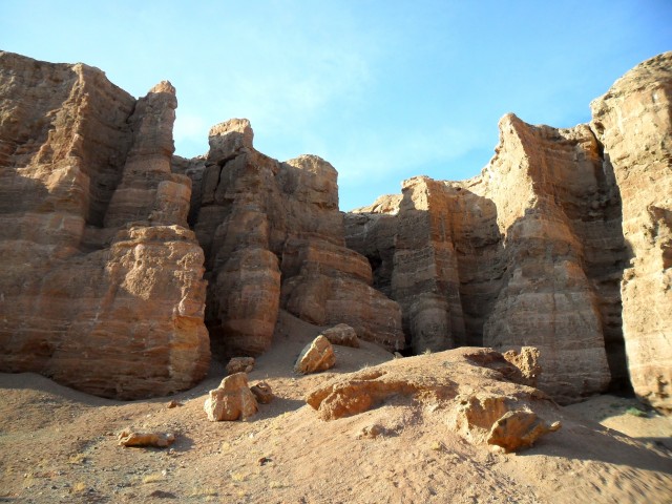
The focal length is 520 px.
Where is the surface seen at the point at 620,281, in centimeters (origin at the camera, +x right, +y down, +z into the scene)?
(1424, 150, 2591)

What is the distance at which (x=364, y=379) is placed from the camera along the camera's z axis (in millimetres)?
14594

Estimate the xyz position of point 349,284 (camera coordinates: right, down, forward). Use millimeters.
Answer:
(749, 1828, 29484)

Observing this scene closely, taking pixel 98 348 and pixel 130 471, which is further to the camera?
pixel 98 348

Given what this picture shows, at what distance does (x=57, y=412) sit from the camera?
16578mm

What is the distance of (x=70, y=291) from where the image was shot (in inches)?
813

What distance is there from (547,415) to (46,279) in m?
18.8

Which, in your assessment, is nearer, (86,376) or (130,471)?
(130,471)

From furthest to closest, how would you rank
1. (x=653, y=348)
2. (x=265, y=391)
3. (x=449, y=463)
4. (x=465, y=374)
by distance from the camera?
(x=653, y=348)
(x=265, y=391)
(x=465, y=374)
(x=449, y=463)

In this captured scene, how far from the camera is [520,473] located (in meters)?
10.7

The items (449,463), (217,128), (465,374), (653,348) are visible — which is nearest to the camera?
(449,463)

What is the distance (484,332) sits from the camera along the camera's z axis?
2775cm

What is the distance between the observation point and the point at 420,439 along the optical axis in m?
12.0

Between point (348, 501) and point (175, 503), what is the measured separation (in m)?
3.41

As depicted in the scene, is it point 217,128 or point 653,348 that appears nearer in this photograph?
point 653,348

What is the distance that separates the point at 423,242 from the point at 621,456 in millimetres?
23215

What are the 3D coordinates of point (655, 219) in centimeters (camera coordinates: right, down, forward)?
(1502, -150, 2427)

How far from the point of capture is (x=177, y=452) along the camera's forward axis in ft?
45.4

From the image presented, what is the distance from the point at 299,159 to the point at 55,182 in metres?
17.1

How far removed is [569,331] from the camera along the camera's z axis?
24609mm

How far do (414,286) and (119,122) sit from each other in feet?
66.7

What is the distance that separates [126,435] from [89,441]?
3.98 feet

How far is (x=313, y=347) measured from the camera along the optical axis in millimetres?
20750
